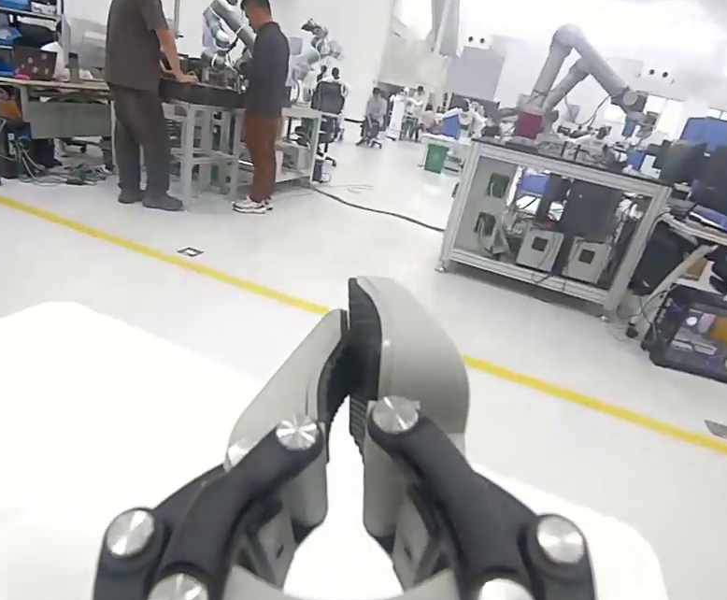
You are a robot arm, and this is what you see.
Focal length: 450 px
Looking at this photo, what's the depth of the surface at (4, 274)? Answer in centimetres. Maybe 207 centimetres.
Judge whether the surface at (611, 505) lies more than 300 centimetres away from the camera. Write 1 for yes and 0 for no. 0
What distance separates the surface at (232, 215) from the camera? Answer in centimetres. It's 358 centimetres away.
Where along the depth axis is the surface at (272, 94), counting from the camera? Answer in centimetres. The surface at (272, 94) sits about 347 centimetres away.
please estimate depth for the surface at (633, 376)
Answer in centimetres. I'd estimate 250 centimetres.
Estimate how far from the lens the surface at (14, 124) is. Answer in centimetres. 337 centimetres or so.
